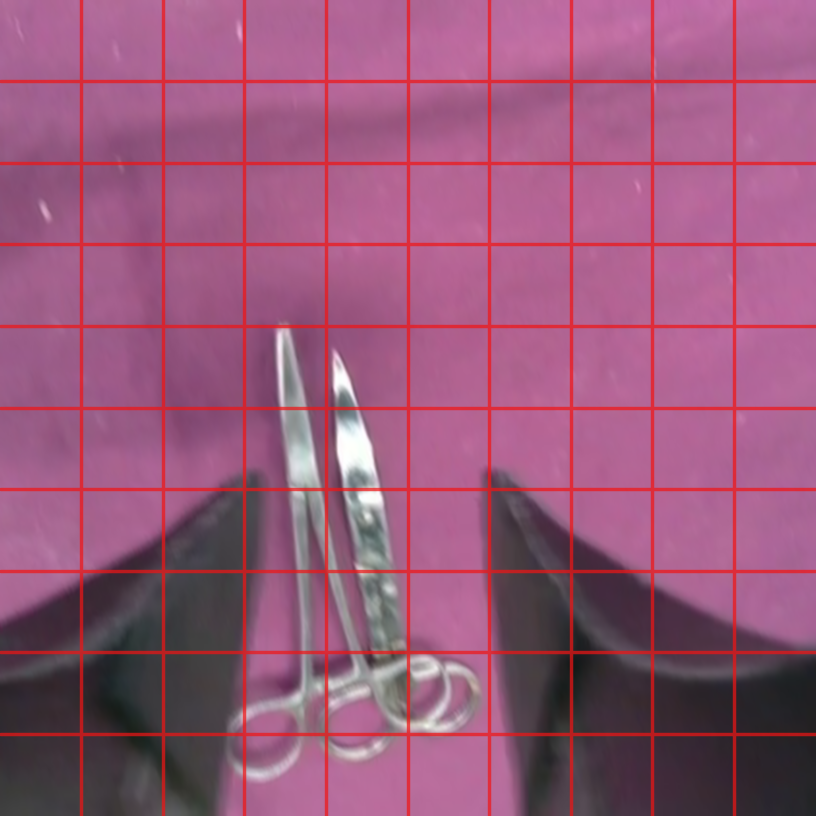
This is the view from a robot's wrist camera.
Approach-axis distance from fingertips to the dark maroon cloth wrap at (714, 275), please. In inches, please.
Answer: 3.4
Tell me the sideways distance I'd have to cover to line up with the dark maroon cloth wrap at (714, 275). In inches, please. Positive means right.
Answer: 3.8
